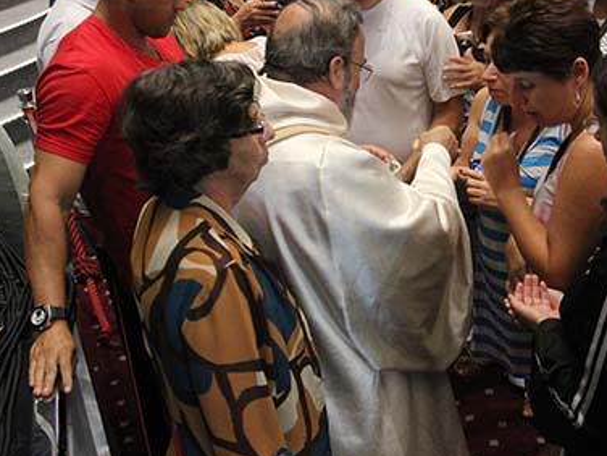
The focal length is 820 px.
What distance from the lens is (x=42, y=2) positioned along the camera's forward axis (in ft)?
21.0

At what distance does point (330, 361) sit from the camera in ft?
5.46

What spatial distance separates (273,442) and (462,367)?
1812 millimetres

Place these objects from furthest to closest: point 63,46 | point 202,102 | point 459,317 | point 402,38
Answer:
point 402,38 → point 63,46 → point 459,317 → point 202,102

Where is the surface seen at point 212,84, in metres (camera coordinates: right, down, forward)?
(-0.16, -0.25, 1.46)

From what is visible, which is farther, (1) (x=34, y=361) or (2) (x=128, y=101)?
(1) (x=34, y=361)

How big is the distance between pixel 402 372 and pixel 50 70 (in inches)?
43.8

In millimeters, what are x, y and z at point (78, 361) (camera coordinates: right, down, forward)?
(-497, 295, 1933)

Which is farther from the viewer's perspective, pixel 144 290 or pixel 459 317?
pixel 459 317

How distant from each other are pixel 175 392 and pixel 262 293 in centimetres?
23

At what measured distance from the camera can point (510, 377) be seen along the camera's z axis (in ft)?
8.59

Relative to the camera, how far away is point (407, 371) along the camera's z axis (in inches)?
67.7

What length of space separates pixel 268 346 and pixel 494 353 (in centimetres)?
142

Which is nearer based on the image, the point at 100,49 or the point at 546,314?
the point at 546,314

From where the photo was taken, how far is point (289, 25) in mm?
1796

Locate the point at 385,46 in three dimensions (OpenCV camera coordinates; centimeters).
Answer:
(26, -59, 261)

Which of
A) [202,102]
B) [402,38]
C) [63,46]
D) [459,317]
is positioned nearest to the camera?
[202,102]

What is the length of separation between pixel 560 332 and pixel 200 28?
1.74m

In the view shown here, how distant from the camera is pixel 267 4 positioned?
124 inches

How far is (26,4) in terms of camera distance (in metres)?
6.36

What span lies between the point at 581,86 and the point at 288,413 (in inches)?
37.6

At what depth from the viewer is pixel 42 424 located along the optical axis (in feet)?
5.85

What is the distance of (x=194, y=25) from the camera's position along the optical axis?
2799 mm
